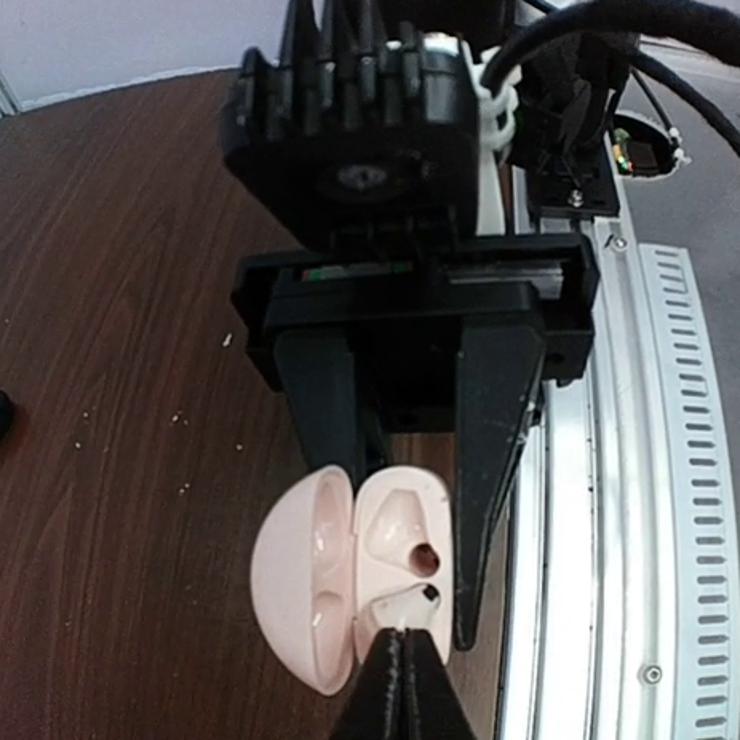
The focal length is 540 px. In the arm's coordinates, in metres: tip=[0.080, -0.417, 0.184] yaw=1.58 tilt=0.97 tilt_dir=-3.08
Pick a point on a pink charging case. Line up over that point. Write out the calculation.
Pink charging case: pixel (341, 568)
Where the gripper would land: (430, 661)
Offset right in the picture ~ -0.014 m
Offset up in the picture ~ 0.018 m
Picture right, in the arm's axes = (cos(yaw), sin(yaw)) = (cos(1.58), sin(1.58)) = (-0.009, 1.000)
Picture up, in the arm's axes = (-sin(yaw), cos(yaw)) = (-1.000, -0.009)
Move = offset right * picture right + offset up * picture up = -0.014 * (-0.009, 1.000) + 0.018 * (-1.000, -0.009) = (-0.018, -0.014) m
Goal = tip + move = (0.080, -0.417) + (-0.018, -0.014) = (0.062, -0.431) m
Length of the move = sqrt((-0.018)**2 + (-0.014)**2) = 0.023 m
Lined up already (within 0.02 m)? 0.023 >= 0.02, so no
